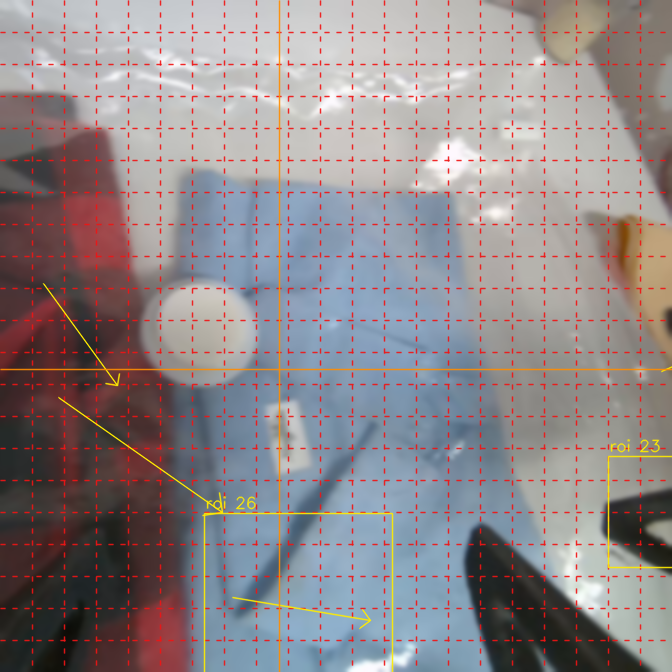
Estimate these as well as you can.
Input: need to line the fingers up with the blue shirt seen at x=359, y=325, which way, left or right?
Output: Right
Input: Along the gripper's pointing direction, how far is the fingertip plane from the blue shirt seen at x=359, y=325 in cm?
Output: About 14.7 cm
